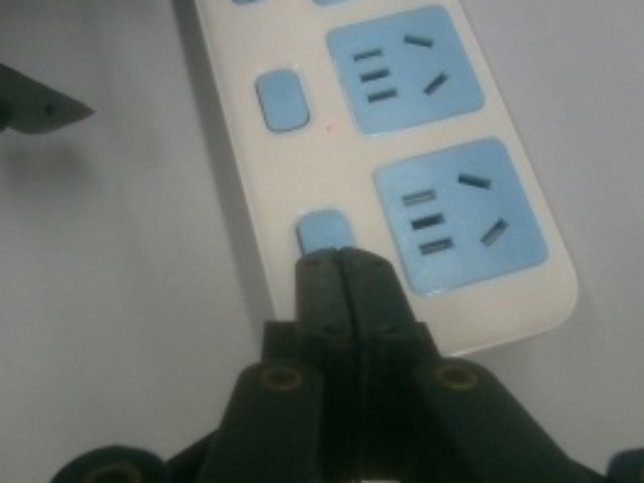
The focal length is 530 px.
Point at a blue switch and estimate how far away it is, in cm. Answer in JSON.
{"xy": [279, 91], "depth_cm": 14.0}
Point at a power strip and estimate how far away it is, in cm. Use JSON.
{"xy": [384, 164], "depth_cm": 13.3}
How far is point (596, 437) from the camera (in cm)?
14.3
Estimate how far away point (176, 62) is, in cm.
17.8
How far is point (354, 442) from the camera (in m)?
0.079
